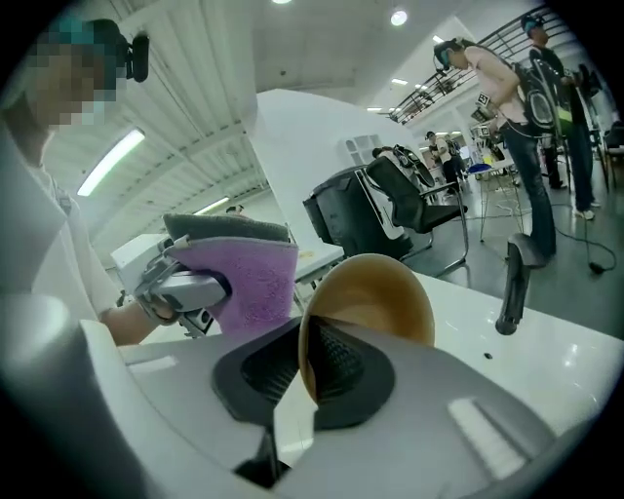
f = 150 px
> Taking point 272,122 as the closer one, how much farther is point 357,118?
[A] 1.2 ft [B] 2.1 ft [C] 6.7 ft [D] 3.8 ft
[A]
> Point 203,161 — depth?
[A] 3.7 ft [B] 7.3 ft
[B]
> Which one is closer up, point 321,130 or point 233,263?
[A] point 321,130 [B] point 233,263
[B]
